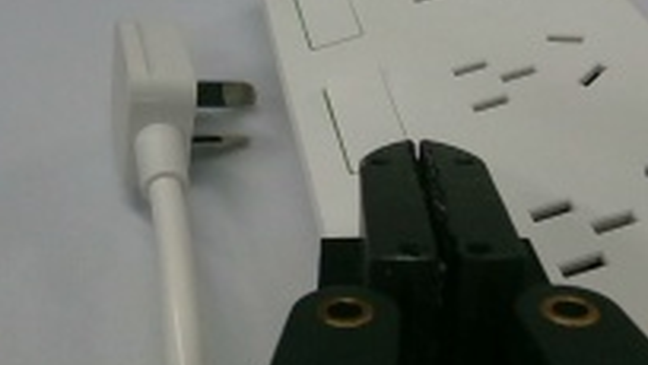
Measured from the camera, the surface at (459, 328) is 0.076m away.
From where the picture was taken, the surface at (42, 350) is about 0.160m away.
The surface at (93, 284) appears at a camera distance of 0.170m.
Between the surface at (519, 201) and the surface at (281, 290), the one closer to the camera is the surface at (519, 201).
